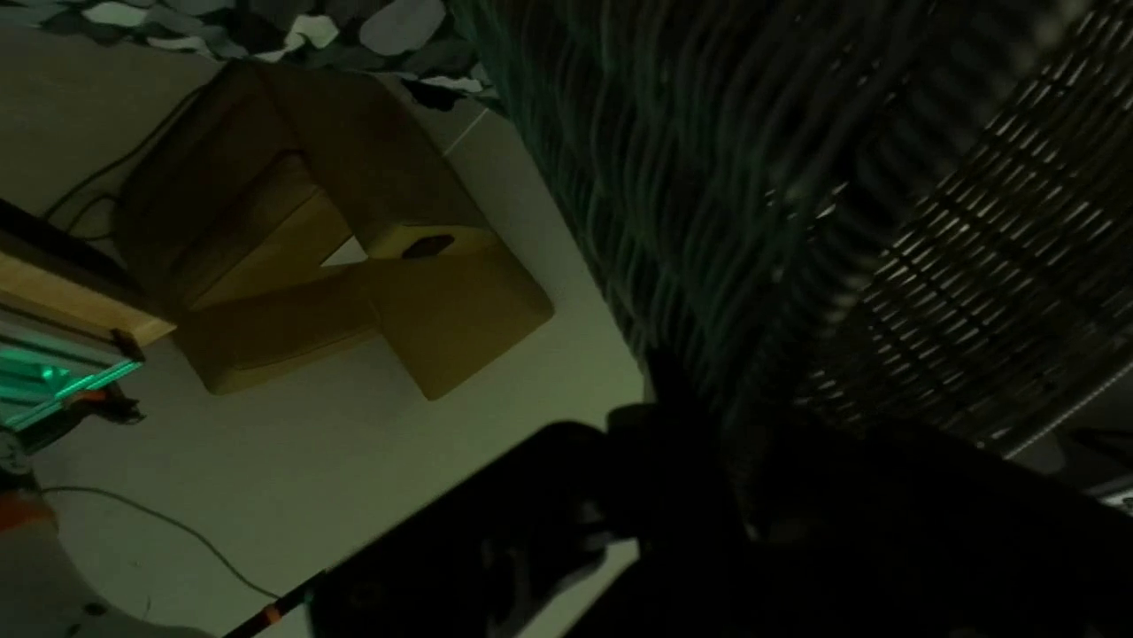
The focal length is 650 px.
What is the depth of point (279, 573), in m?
2.004
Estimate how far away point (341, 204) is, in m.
1.588
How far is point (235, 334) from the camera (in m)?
2.011
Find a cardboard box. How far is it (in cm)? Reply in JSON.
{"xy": [353, 222], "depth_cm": 158.6}
